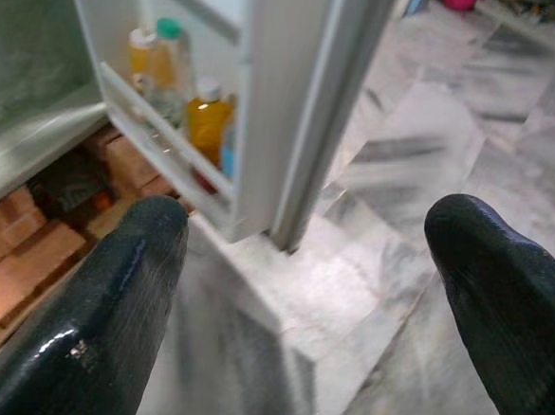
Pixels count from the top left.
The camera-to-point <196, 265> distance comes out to 84cm.
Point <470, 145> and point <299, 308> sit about 79cm from each other.
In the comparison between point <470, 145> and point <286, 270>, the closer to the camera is point <286, 270>.
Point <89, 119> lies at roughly 68cm from the camera.
